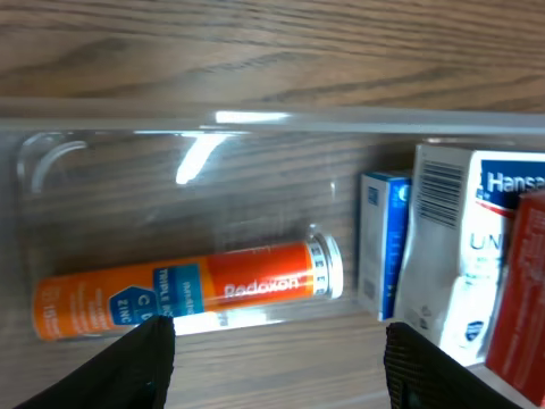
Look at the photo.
Vertical offset of the container at (70, 185) w.r.t. gripper axis, gripper frame. Answer: Up: 0.005 metres.
The container at (70, 185) — depth? Answer: 0.172 metres.
Could you tell me how far to the left or right the container at (70, 185) is from the fingers? Answer: Left: 0.096 metres.
